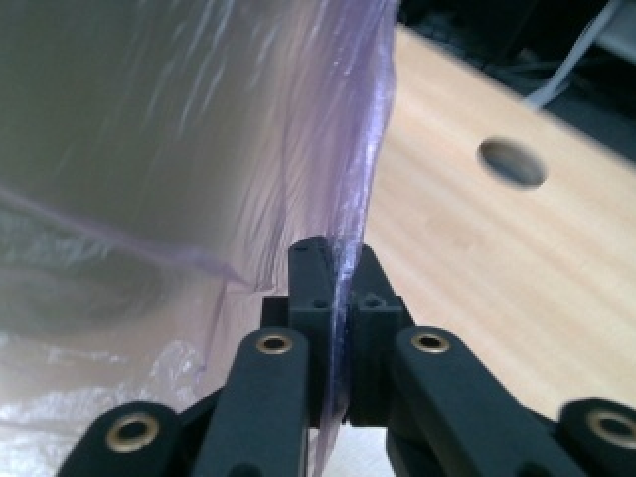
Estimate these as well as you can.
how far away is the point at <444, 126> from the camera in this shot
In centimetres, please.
32.3 centimetres
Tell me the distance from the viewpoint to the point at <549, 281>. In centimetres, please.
25.3 centimetres
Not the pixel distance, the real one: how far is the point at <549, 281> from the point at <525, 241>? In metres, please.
0.028 metres
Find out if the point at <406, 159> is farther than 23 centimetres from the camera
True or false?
True
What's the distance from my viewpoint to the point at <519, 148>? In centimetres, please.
33.0 centimetres
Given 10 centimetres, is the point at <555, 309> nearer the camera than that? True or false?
False
